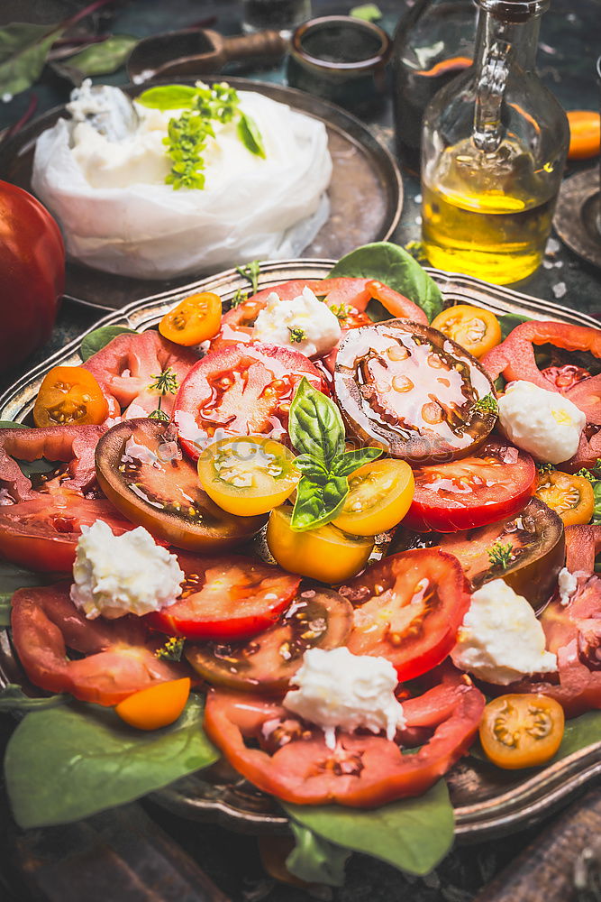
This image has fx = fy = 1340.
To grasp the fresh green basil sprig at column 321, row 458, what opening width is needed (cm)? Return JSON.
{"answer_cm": 2.8}

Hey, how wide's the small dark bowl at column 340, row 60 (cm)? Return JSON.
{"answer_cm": 5.5}

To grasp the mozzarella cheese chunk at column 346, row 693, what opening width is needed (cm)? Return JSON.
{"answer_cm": 3.4}

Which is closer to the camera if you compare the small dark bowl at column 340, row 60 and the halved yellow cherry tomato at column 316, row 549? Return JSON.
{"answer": "halved yellow cherry tomato"}

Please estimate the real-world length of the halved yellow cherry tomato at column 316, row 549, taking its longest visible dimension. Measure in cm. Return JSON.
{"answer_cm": 3.3}

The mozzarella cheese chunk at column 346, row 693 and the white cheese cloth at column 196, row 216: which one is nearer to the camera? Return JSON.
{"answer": "mozzarella cheese chunk"}

